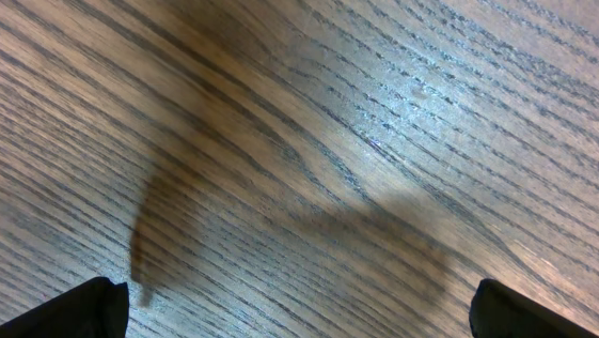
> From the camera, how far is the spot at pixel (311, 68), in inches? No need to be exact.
4 in, roughly.
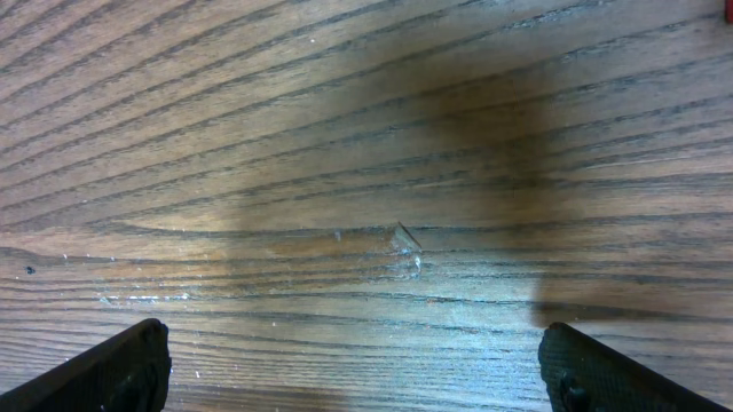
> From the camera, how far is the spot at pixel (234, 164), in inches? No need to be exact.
4 in, roughly.
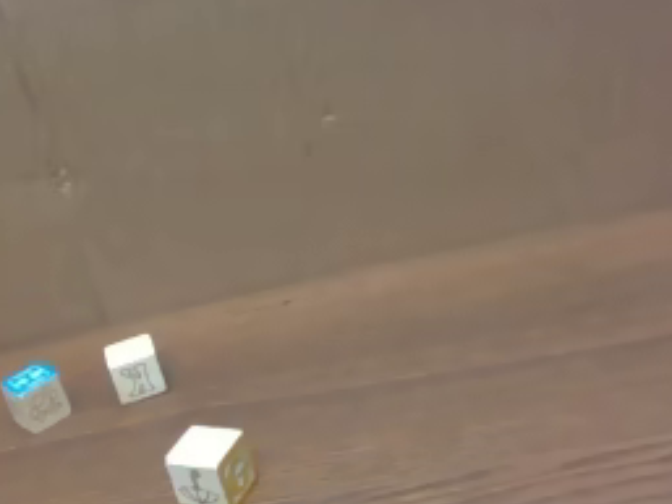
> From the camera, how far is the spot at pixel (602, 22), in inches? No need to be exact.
23 in, roughly.
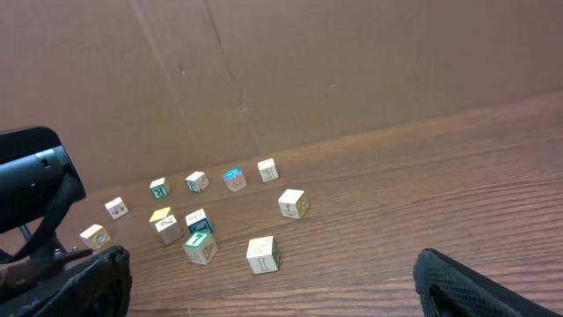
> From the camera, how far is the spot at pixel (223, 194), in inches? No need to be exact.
22 in, roughly.
